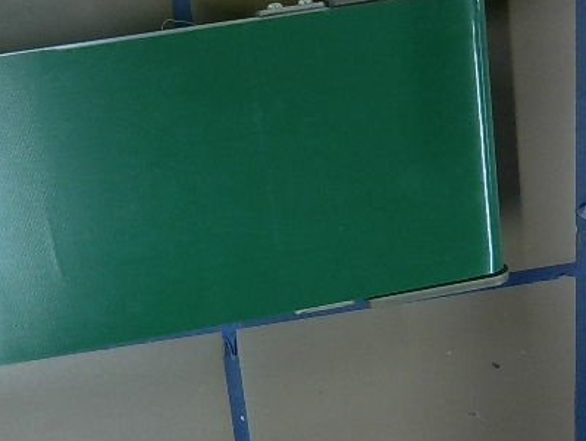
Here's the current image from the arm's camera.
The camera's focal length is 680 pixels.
Judging by eye, the surface at (310,38) is 324 mm from the camera.
Relative to the camera, the surface at (212,246) sits at a depth of 344 mm.
The depth of the surface at (435,153) is 343 mm.
